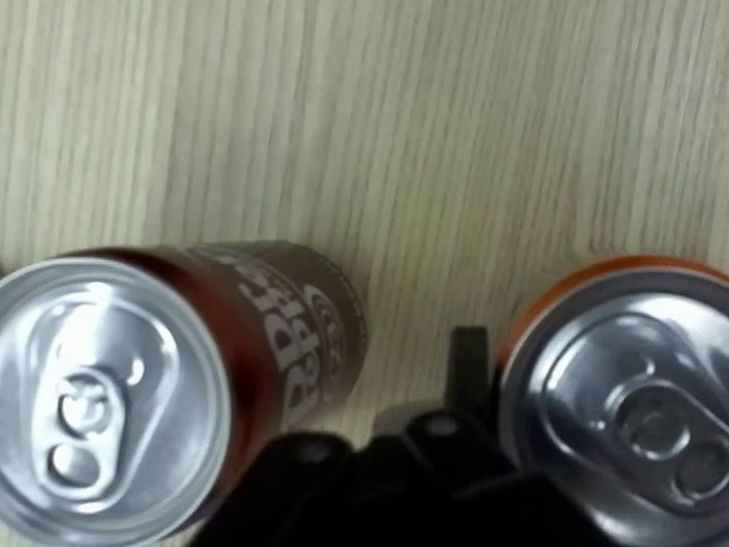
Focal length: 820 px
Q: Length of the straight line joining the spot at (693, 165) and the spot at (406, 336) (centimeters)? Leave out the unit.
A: 9.9
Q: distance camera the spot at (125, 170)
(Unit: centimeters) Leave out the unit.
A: 26.7
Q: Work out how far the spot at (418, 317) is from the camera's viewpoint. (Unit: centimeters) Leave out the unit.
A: 25.0
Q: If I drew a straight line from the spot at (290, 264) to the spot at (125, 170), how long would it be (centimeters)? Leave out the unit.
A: 8.1
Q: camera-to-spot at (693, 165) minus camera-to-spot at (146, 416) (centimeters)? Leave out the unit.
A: 8.2
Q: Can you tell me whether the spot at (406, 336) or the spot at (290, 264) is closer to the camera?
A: spot at (290, 264)
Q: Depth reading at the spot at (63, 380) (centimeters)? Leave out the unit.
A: 15.1
